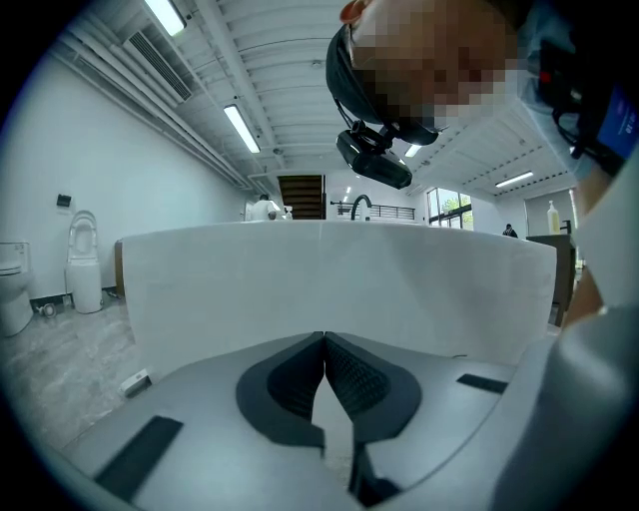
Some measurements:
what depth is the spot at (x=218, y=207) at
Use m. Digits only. 3.30
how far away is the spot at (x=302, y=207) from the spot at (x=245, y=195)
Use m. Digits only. 2.00
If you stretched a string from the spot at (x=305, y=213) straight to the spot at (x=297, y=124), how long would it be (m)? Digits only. 2.98
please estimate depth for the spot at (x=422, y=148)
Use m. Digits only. 2.53
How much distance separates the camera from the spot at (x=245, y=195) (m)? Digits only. 4.57
